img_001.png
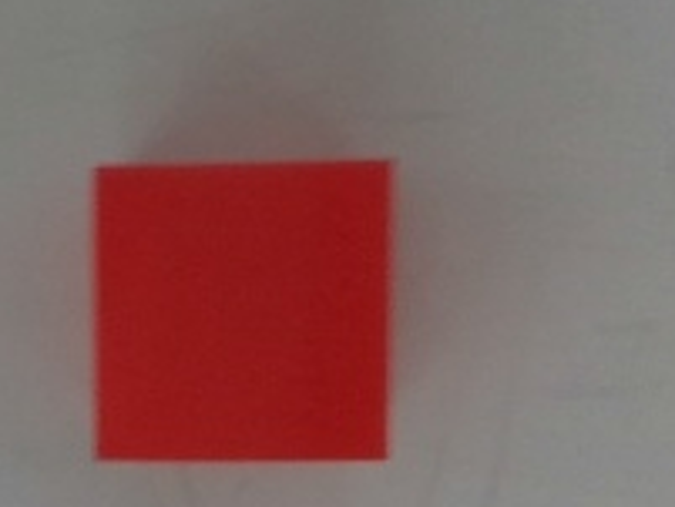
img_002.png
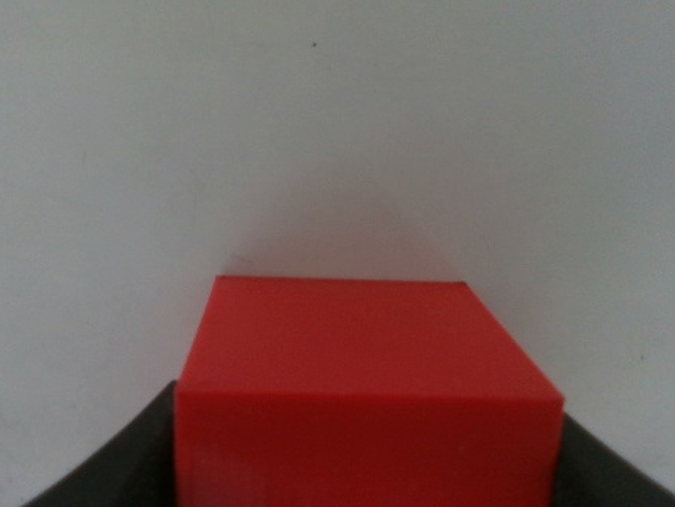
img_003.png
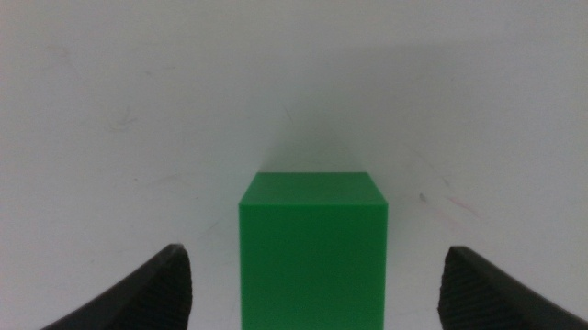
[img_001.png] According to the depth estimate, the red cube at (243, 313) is 25 cm from the camera.
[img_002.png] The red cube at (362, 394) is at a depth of 9 cm.
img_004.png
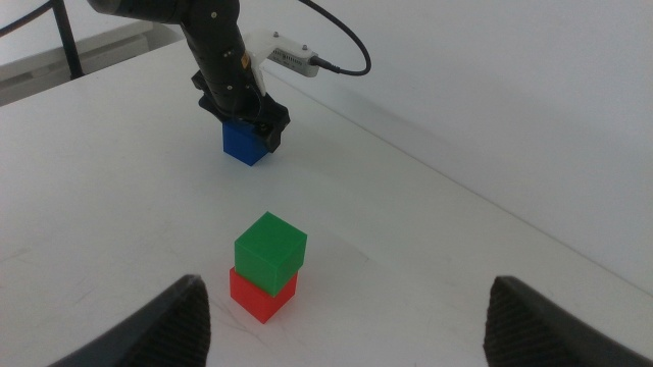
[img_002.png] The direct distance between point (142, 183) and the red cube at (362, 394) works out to 6 cm.
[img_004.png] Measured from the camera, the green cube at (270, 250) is 42 cm away.
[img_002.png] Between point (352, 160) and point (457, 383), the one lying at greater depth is point (352, 160).
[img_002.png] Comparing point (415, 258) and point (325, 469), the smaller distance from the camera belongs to point (325, 469).
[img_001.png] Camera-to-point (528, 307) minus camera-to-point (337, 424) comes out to 5 cm.
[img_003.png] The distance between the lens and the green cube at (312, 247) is 14 cm.
